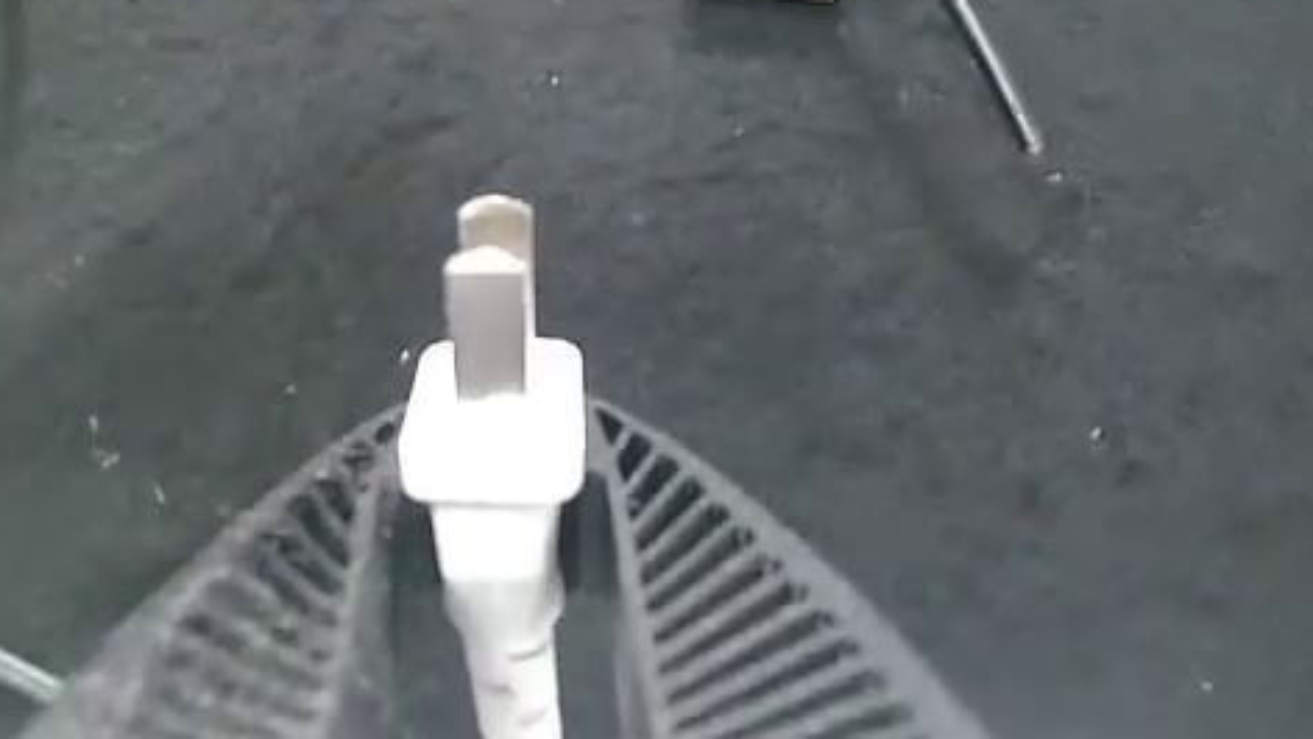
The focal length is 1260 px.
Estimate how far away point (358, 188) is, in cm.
20.2
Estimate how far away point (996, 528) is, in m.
0.184
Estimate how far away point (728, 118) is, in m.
0.213
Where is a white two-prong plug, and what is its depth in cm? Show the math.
Pixel: (492, 416)
Endpoints: (402, 486), (581, 486)
Apparent size = 581 - 402 = 179 px
True size ≈ 1.6 cm
Depth = focal length × true size / apparent size = 1260 × 1.6 / 179 = 11.3 cm
